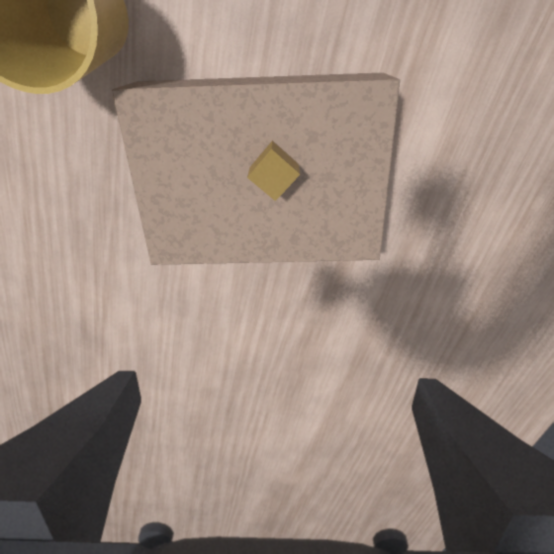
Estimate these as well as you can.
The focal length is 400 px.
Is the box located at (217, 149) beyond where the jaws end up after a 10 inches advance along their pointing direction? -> No
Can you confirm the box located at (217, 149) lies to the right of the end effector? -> No
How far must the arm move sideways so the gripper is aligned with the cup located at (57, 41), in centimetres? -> 14.2 to the left
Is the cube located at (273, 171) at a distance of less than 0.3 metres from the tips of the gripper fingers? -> Yes
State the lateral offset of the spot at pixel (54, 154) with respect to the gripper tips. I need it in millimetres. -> 170 to the left
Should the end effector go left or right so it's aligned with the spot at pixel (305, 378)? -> right
